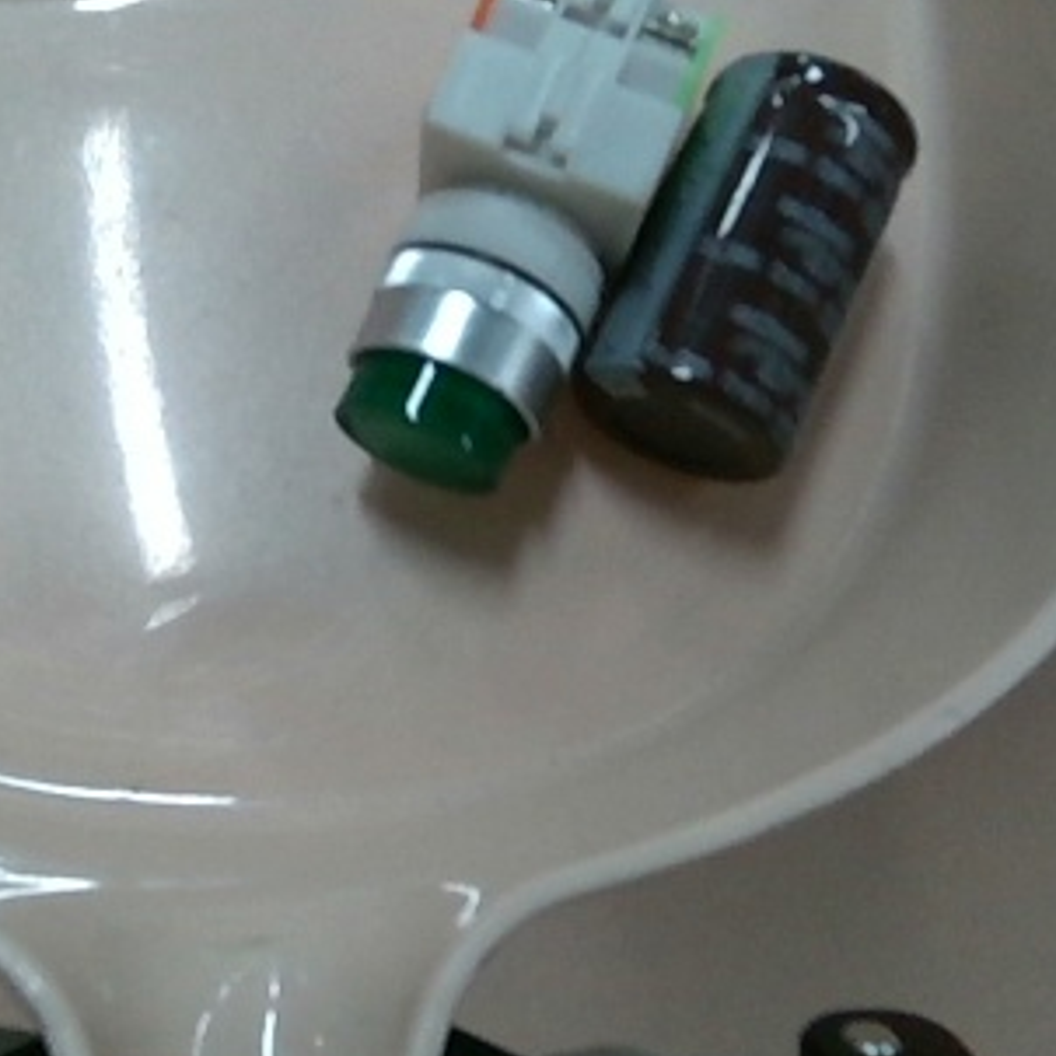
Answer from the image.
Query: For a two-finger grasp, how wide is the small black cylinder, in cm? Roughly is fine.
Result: 3
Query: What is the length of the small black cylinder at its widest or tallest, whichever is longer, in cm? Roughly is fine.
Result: 5
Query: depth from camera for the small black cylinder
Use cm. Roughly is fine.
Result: 17
